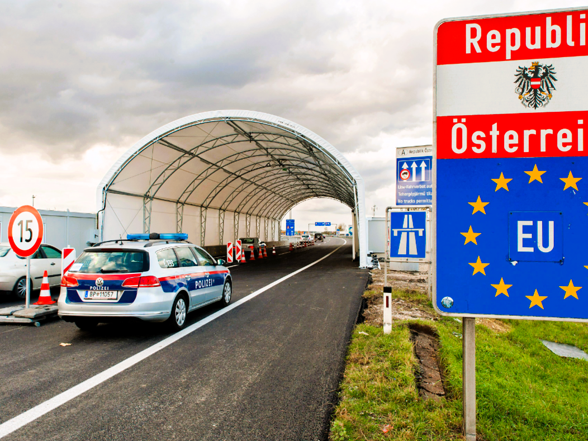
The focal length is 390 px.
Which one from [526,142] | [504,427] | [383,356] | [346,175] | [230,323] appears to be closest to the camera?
[526,142]

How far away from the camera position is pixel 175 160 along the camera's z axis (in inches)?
888

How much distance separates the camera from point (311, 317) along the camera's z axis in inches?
314

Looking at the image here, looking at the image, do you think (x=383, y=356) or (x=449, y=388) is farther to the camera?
(x=383, y=356)

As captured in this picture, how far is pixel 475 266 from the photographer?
2.87m

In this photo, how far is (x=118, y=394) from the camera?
165 inches

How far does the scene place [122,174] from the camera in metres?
20.1

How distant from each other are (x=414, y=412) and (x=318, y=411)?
885 millimetres

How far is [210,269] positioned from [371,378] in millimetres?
5047

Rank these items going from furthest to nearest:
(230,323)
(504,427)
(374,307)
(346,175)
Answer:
(346,175) → (374,307) → (230,323) → (504,427)

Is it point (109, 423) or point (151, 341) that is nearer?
point (109, 423)

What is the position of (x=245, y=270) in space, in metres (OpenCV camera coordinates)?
(-2.32, 2.39, 18.64)

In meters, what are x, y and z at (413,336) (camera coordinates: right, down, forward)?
(2.00, 1.94, 6.50)

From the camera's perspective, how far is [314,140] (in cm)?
1869

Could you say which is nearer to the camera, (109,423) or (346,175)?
(109,423)

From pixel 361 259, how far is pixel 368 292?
866 cm

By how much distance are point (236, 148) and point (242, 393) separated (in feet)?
71.1

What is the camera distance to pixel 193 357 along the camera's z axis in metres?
5.42

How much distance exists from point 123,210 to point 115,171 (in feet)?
9.70

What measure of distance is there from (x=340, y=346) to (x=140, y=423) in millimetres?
3112

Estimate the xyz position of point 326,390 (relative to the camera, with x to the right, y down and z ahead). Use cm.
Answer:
(35, 182, 419)

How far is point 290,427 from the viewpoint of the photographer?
3420 millimetres

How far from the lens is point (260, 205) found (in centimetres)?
4485
